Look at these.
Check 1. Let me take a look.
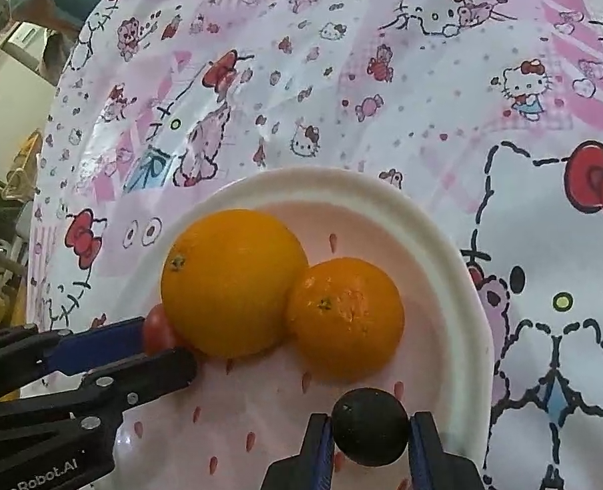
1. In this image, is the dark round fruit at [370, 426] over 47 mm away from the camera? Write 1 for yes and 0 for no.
1
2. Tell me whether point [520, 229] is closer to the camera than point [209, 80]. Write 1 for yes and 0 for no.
1
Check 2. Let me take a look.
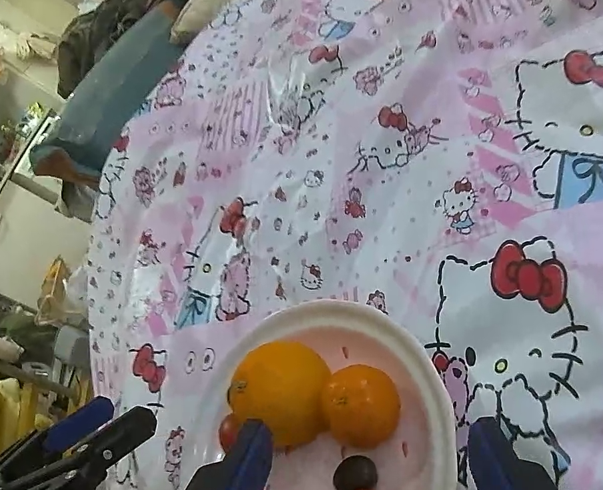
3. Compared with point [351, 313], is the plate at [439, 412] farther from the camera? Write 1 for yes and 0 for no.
0
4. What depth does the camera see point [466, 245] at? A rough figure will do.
217 mm
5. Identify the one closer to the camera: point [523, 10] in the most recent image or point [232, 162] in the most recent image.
point [523, 10] in the most recent image
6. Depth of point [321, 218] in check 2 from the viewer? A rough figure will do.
298 mm
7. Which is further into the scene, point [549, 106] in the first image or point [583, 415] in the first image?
point [549, 106] in the first image
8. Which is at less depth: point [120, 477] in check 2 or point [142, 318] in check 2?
point [120, 477] in check 2
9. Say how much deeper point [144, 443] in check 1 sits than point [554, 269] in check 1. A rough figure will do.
63 mm
